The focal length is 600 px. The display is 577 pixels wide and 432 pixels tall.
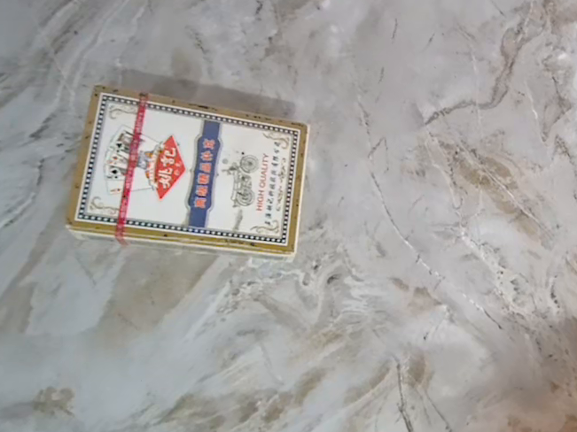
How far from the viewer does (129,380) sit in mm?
279

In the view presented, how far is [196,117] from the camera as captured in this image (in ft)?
0.94

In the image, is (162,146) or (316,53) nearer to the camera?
(162,146)

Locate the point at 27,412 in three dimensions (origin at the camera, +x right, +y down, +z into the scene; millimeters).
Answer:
(-93, 71, 275)

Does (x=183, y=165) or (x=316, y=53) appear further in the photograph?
(x=316, y=53)

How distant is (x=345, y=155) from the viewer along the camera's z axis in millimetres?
307

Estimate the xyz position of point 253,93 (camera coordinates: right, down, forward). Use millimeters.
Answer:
(-13, -56, 310)

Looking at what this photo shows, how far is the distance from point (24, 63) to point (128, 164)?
6.7 centimetres

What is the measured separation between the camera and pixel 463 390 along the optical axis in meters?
0.29

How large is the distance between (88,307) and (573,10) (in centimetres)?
30.2

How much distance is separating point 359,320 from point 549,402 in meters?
0.11

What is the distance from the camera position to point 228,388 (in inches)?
11.05

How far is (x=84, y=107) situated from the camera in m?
0.30

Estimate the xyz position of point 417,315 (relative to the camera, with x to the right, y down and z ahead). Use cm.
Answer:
(6.5, 4.7, 29.2)

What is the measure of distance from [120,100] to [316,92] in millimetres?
87

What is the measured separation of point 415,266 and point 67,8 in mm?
193

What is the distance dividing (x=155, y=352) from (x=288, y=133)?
0.10m

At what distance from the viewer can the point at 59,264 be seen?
288mm

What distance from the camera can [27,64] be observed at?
305mm

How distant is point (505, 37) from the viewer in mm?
331

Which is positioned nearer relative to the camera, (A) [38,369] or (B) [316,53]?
(A) [38,369]
